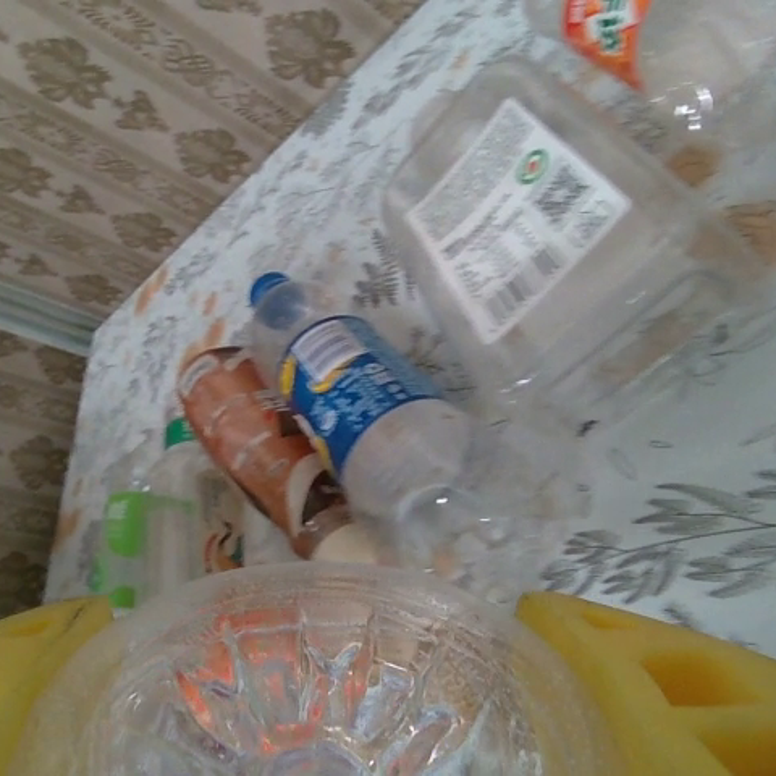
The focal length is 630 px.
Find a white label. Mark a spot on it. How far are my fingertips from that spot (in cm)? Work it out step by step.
Where the fingertips would meet: pixel (315, 628), depth ≈ 9.3 cm
White label: pixel (516, 214), depth ≈ 21.9 cm
Forward = object depth - fingertip depth = 21.9 - 9.3 = 12.6 cm
Right of the fingertips ≈ 7.2 cm
Down from the fingertips ≈ -9.6 cm
Total distance = sqrt(forward^2 + right^2 + down^2) = sqrt(12.6^2 + 7.2^2 + (-9.6)^2) = 17.4 cm
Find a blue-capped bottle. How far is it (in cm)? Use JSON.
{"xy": [461, 508], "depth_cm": 22.3}
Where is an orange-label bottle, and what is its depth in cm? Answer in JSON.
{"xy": [602, 28], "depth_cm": 21.1}
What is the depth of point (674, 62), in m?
0.190
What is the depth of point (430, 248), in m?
0.245
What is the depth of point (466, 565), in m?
0.252
